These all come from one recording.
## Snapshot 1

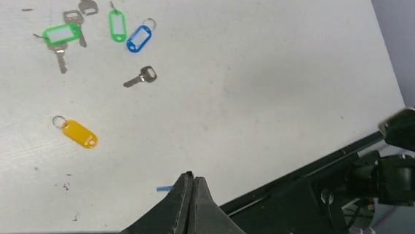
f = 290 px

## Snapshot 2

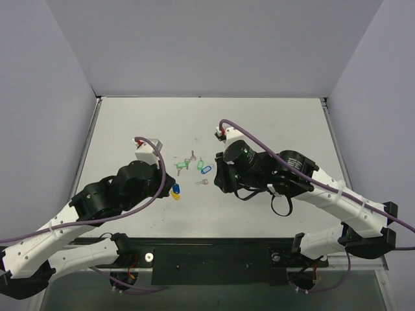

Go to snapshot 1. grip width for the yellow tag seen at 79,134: 1 inch
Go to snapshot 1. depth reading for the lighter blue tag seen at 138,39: 17 inches
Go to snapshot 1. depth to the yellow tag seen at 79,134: 15 inches
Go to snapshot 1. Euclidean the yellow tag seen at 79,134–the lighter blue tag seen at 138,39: 6 inches
